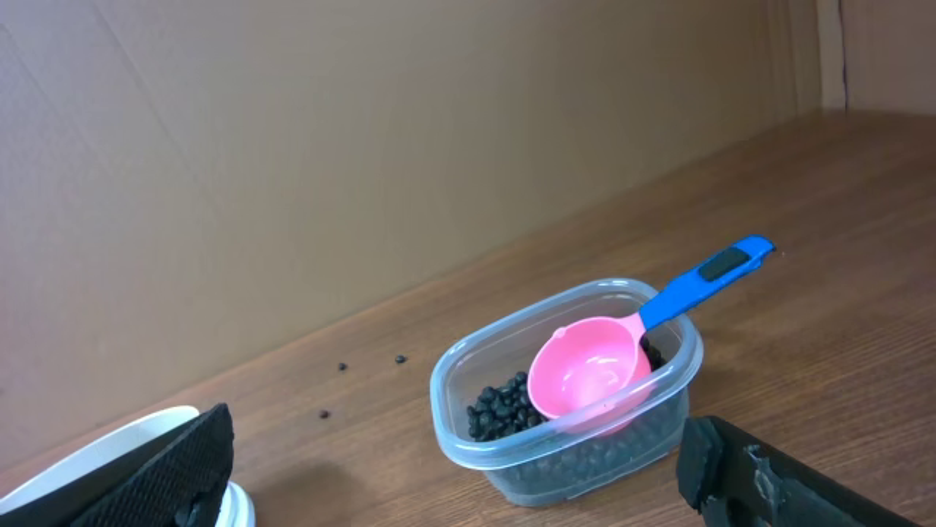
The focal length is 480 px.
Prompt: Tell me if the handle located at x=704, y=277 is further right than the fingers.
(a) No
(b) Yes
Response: b

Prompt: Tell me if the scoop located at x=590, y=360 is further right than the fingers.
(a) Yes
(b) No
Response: a

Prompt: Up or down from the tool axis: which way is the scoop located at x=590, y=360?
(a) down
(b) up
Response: a

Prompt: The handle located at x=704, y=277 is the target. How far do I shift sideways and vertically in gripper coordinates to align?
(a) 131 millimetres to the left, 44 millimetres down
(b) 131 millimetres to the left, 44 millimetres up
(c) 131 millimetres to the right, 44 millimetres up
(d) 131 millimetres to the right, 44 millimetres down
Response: d

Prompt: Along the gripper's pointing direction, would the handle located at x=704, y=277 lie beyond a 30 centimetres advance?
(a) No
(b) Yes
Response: a

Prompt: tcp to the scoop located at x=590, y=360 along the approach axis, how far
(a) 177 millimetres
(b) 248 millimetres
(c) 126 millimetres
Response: a

